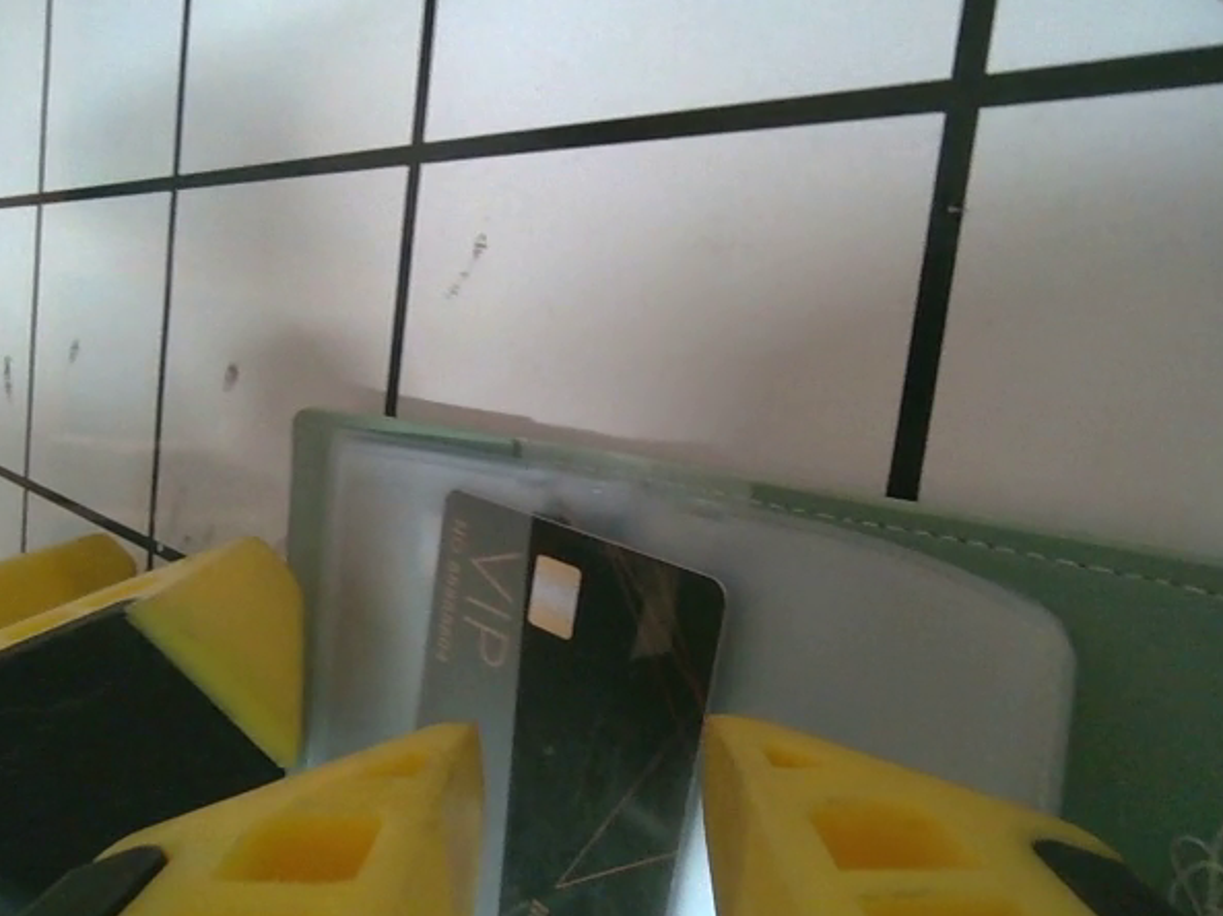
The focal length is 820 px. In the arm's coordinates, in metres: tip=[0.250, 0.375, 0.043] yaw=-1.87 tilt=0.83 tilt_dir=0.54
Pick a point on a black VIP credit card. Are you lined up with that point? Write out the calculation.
Black VIP credit card: pixel (576, 640)
Spot straight below the gripper: (695, 721)
Offset right in the picture ≈ -0.020 m
Offset up in the picture ≈ 0.008 m
Picture right, in the arm's axes = (cos(yaw), sin(yaw)) = (cos(-1.87), sin(-1.87)) = (-0.295, -0.956)
Picture up, in the arm's axes = (-sin(yaw), cos(yaw)) = (0.956, -0.295)
Move = offset right × picture right + offset up × picture up = -0.020 × (-0.295, -0.956) + 0.008 × (0.956, -0.295) = (0.014, 0.017) m
Target = tip + move = (0.250, 0.375) + (0.014, 0.017) = (0.264, 0.392) m
Length of the move = √(0.014² + 0.017²) = 0.022 m
Lined up (within 0.02 m)? 0.022 ≥ 0.02, so no
